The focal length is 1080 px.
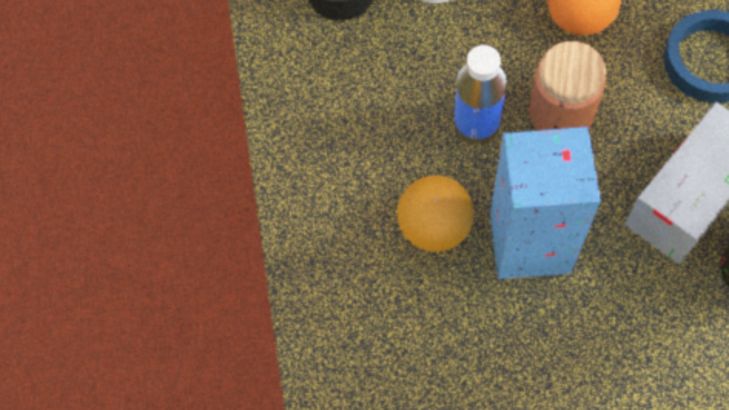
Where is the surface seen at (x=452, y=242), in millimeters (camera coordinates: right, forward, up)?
(83, 1031, -35)

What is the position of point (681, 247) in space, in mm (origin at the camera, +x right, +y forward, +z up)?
(296, 1021, -39)

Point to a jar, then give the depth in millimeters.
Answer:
(567, 87), 1021 millimeters

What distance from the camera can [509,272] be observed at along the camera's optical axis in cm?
103.9

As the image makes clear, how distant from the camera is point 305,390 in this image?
3.371 feet

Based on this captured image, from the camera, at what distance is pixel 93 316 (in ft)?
5.917

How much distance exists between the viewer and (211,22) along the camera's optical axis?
200.1 cm

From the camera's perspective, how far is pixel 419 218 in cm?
101.8

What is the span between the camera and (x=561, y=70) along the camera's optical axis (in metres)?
1.028

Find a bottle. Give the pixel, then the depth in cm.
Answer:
[480, 96], 101.6 cm

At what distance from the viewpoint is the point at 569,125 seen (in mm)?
1070

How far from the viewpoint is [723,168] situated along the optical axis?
101.1cm
